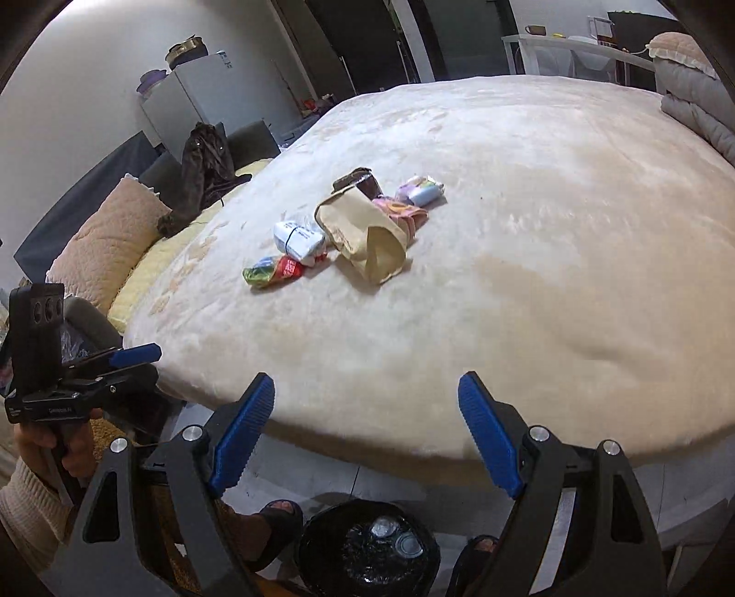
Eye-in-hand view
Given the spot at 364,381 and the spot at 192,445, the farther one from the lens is the spot at 364,381.
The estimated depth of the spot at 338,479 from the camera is 0.588 metres.
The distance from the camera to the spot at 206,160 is 1.115 metres.
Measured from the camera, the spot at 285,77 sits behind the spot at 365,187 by 2.019 metres.
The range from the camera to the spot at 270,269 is 0.302 metres.
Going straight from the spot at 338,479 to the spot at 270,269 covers 0.544 metres.
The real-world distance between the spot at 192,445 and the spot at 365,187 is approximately 0.316 metres.
